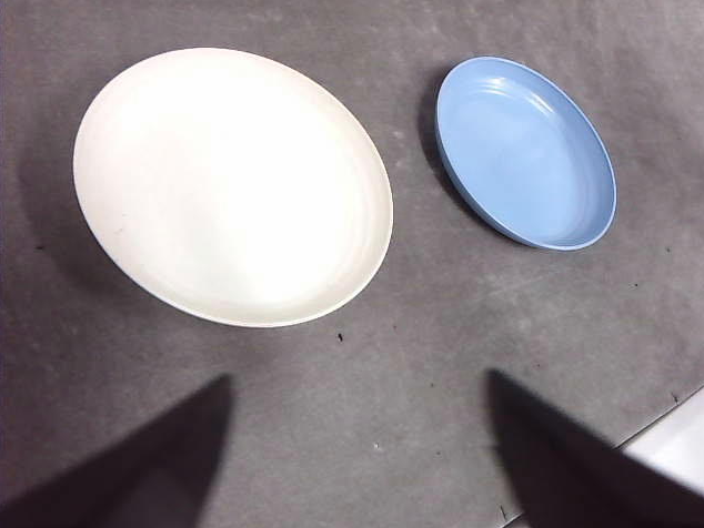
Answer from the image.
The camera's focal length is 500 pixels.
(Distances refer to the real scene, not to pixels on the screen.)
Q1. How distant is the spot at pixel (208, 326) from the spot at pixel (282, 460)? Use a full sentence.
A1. The Euclidean distance from the spot at pixel (282, 460) to the spot at pixel (208, 326) measures 9.0 cm.

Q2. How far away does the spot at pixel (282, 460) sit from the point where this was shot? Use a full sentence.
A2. The camera sees the spot at pixel (282, 460) at a depth of 29.4 cm.

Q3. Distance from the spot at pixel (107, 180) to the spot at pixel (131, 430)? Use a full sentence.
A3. The distance of the spot at pixel (131, 430) from the spot at pixel (107, 180) is about 14.4 cm.

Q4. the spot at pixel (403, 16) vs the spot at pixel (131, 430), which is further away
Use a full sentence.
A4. Comparing how far the spot at pixel (403, 16) and the spot at pixel (131, 430) are from the camera, the farther is the spot at pixel (403, 16).

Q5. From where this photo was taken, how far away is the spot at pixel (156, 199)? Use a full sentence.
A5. As far as I can tell, the spot at pixel (156, 199) is 31.9 cm from the camera.

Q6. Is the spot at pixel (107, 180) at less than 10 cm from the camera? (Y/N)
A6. N

